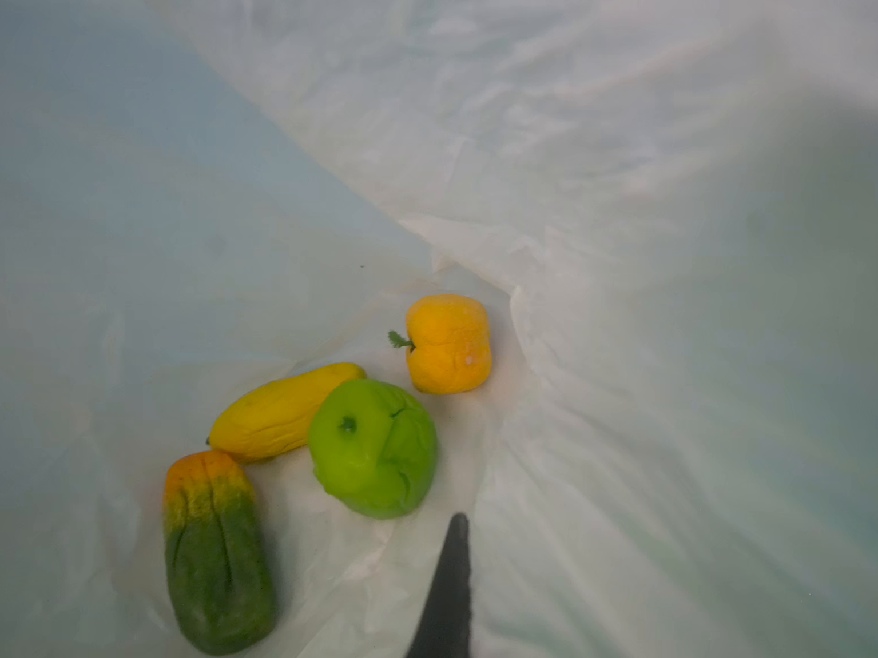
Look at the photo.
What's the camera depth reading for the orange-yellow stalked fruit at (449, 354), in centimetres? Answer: 23.7
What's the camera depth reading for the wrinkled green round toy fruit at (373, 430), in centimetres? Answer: 20.8
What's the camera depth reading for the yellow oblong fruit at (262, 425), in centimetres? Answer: 26.3
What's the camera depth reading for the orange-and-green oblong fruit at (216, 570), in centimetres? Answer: 21.0
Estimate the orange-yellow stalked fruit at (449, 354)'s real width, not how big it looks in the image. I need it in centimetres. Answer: 5.1
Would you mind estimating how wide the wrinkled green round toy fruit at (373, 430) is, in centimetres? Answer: 7.4
